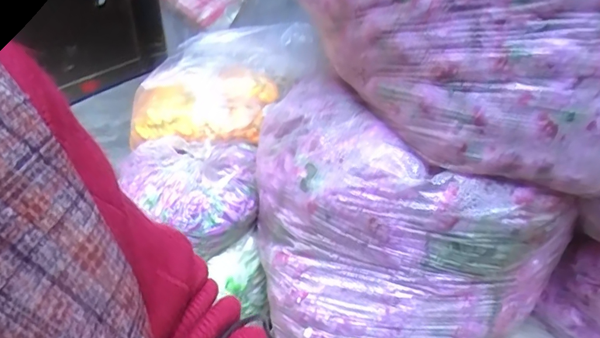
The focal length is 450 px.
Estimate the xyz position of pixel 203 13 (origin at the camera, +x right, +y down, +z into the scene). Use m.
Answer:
(-0.216, -0.347, 1.014)

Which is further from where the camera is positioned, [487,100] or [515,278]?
[515,278]

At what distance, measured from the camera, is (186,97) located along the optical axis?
0.84 meters

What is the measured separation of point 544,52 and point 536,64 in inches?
0.76

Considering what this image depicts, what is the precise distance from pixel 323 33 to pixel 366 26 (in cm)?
11.2

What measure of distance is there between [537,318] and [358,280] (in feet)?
1.20

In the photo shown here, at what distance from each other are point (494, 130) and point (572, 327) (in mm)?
428

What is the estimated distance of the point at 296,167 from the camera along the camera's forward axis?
615mm

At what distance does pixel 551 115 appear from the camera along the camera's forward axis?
446 millimetres

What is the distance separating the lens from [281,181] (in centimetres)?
64.5

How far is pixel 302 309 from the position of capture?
2.099ft

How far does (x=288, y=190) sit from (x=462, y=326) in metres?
0.29

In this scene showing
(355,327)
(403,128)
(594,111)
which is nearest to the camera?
(594,111)

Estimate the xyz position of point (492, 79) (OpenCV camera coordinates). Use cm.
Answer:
(19.2, -8.9, 45.3)

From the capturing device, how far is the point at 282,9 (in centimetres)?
94.3

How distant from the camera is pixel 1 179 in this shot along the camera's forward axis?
15.9cm

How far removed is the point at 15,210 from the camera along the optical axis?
0.16 m

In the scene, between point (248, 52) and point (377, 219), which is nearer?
point (377, 219)

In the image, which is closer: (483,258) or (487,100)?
(487,100)

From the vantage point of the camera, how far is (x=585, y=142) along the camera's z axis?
0.46 meters

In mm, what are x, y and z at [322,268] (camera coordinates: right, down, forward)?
(31, 135, 620)

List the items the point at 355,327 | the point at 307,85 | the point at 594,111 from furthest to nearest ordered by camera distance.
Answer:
1. the point at 307,85
2. the point at 355,327
3. the point at 594,111

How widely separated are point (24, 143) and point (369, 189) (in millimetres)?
411
